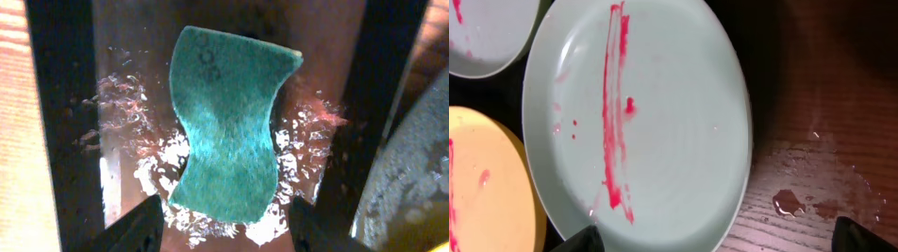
[INFO] TCP lateral offset to the yellow plate @ (467, 203): 21.8 centimeters left
[INFO] the yellow plate @ (467, 203) approach depth from the fingertips: 14.8 centimeters
